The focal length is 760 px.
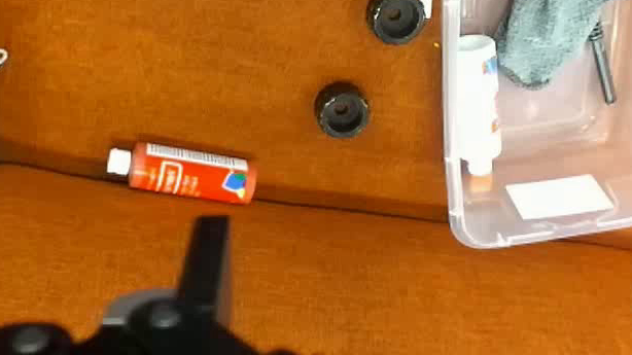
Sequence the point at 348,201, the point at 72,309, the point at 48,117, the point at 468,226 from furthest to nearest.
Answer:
1. the point at 348,201
2. the point at 48,117
3. the point at 468,226
4. the point at 72,309

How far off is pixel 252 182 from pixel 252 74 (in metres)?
0.137

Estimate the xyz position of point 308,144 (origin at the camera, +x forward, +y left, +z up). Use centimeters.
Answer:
(89.7, 1.0, 3.9)

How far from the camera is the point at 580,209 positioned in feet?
2.575

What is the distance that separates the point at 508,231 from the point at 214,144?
346 mm

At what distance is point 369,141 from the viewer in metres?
0.905

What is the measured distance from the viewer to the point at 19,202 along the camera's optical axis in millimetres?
804

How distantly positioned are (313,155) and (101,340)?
0.790 metres

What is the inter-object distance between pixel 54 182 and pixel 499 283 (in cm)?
52.3

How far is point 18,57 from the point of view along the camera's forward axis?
803mm

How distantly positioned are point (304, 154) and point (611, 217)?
0.347 metres

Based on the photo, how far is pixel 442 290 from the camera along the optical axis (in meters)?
0.855

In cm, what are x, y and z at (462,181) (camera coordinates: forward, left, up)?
(83.6, -16.1, -0.4)

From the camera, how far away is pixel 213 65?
0.834m

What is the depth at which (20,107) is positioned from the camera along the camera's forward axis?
0.835 m

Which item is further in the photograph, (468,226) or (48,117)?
(48,117)

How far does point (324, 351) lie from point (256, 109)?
284mm

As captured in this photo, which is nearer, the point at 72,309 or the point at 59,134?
the point at 72,309

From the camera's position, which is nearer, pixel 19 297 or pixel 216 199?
pixel 19 297

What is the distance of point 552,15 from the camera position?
2.582ft

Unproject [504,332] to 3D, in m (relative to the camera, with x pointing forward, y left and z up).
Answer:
(0.822, -0.202, -0.167)

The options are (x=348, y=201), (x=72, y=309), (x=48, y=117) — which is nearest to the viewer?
(x=72, y=309)

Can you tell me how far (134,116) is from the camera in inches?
33.66
